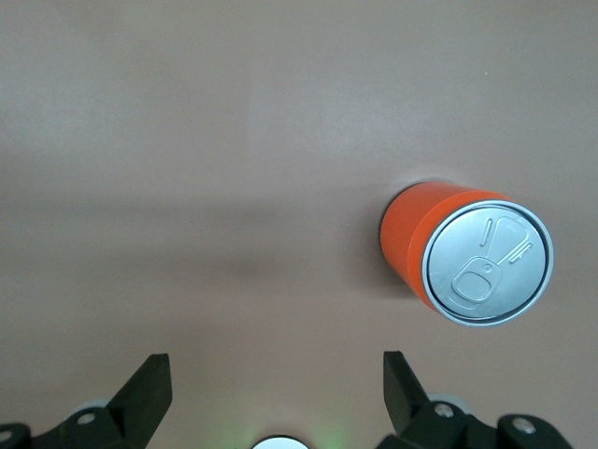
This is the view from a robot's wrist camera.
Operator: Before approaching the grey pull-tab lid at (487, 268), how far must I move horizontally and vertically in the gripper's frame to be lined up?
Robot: 24.3 centimeters right, 2.5 centimeters down
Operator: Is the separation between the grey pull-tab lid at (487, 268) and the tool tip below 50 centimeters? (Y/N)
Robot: Y
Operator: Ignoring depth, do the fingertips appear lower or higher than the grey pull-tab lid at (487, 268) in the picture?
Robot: lower
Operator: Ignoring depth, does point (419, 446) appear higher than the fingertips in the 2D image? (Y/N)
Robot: N
